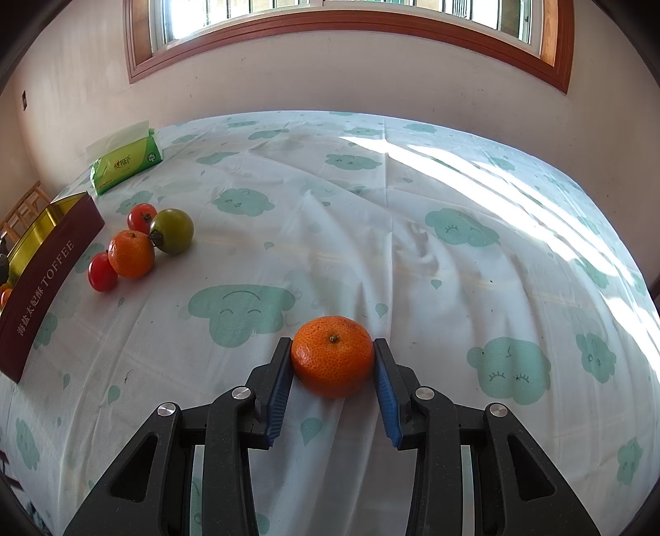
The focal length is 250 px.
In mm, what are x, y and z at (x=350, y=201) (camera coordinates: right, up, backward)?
(16, 67, -213)

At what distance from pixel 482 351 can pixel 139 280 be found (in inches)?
9.58

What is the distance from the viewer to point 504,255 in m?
0.17

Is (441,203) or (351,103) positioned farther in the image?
(351,103)

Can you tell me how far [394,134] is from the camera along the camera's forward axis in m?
0.35

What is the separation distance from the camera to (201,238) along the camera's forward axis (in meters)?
0.19

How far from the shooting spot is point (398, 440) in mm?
66

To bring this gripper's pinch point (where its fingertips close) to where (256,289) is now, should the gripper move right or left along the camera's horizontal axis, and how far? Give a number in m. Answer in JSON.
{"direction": "left", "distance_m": 0.048}

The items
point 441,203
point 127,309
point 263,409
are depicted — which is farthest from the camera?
point 441,203

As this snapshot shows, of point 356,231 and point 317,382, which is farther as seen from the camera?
point 356,231

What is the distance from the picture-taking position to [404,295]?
0.15 metres

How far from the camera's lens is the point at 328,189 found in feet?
0.74

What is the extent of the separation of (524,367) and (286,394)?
0.451 ft

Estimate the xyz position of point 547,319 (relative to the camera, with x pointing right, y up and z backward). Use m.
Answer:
(0.159, -0.030, -0.135)

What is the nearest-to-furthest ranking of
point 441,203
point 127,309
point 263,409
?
point 263,409 → point 127,309 → point 441,203

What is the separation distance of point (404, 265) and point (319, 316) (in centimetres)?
6.8

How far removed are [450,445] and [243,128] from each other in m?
0.50

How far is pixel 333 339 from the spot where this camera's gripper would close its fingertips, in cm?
2.9

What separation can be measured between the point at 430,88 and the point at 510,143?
294mm

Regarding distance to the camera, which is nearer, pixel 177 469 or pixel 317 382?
pixel 177 469

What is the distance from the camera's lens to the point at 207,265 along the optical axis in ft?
0.55

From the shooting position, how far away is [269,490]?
0.08 m

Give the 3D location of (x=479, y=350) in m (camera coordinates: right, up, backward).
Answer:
(0.086, -0.041, -0.125)

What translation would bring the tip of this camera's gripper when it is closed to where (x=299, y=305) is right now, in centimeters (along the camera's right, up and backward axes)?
(-1.9, 2.1, -1.7)

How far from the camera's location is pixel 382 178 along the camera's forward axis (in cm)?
24.5

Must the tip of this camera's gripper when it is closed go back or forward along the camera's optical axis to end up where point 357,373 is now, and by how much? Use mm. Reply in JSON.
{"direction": "back", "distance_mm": 31}

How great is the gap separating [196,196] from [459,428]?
282mm
